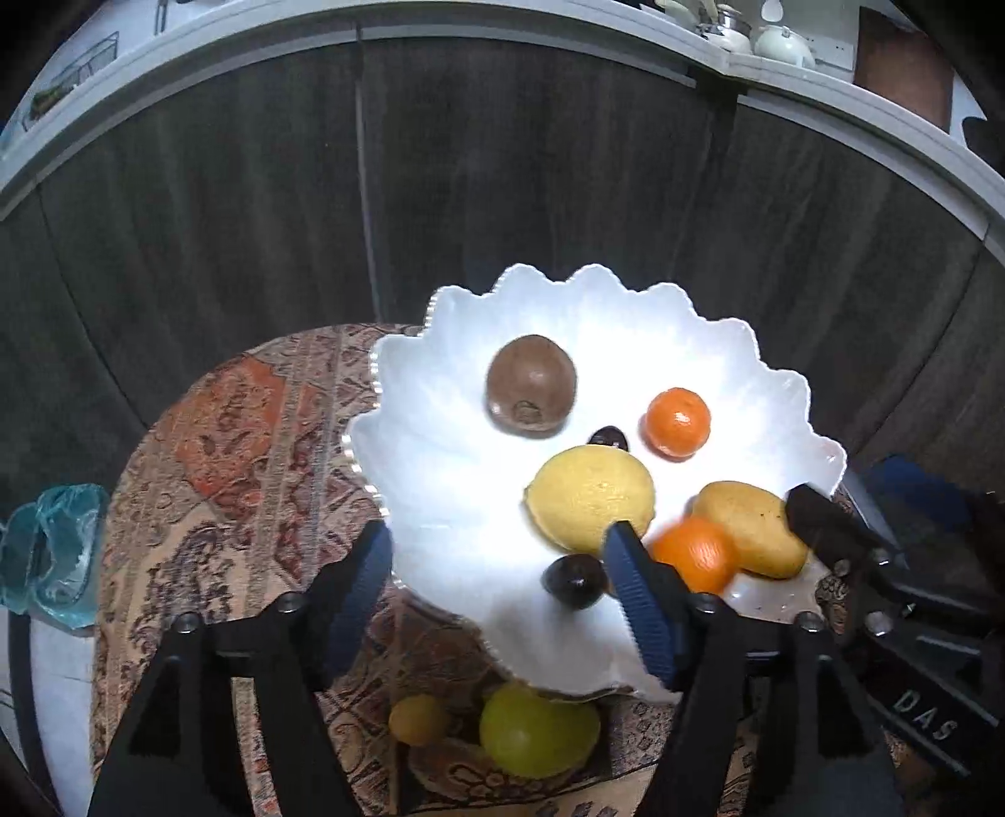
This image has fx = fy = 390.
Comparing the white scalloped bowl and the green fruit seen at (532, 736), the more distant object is the white scalloped bowl.
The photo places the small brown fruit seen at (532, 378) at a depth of 0.213 m.
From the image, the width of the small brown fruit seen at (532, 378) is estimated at 0.052 m.
